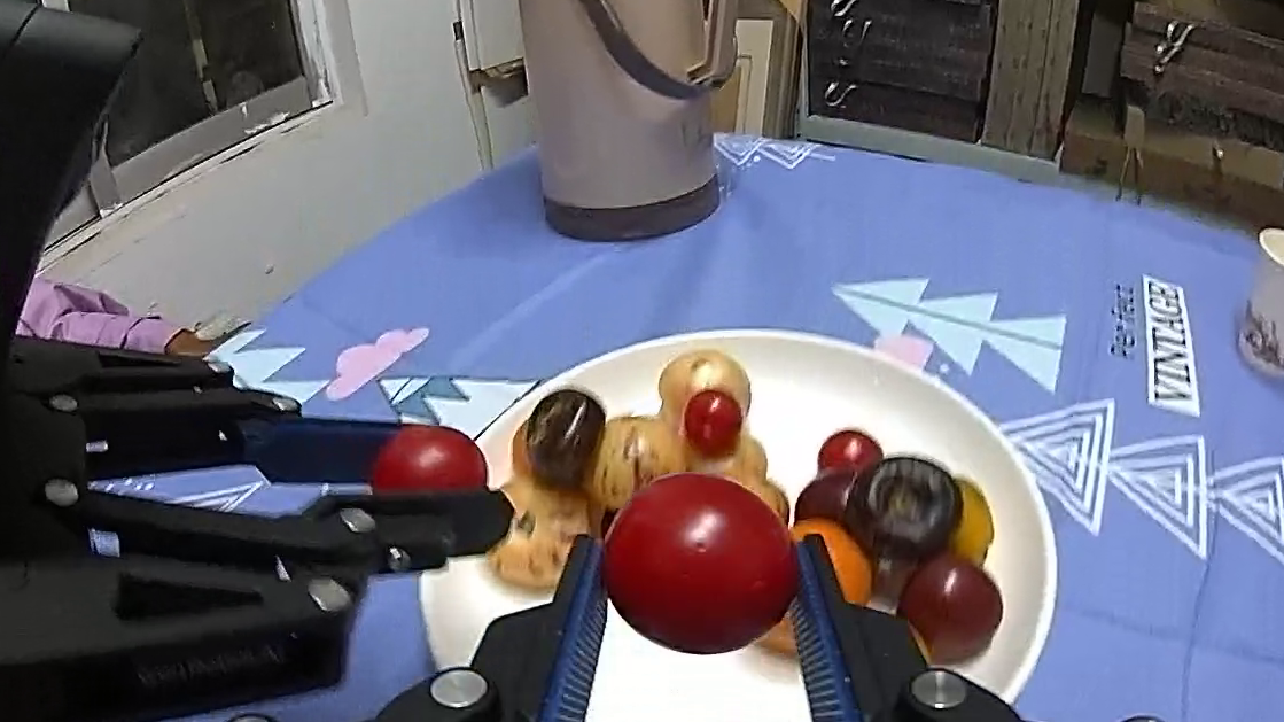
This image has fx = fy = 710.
Query: Were the photo printed and hung upside down on a wall, which of the red fruit at pixel (695, 551) or the beige thermos jug would be seen nearer the floor?
Result: the beige thermos jug
Query: Would the red fruit at pixel (695, 551) need a longer hook than the beige thermos jug to pull it in to the camera?
Result: no
Query: Cutting away the image from the bottom up, is the beige thermos jug gone before the red fruit at pixel (695, 551)?
Result: no
